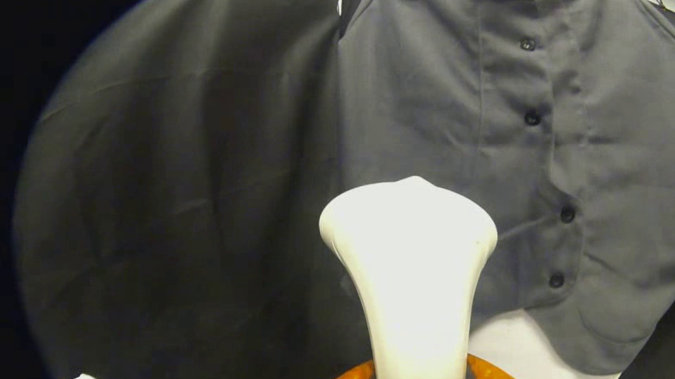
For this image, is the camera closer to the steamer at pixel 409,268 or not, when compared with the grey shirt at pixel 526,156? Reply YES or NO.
YES
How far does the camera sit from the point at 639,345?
about 0.133 m
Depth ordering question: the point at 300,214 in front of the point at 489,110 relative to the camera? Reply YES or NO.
NO
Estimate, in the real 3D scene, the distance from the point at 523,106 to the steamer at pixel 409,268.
about 0.214 m
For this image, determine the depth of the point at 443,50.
about 0.253 m
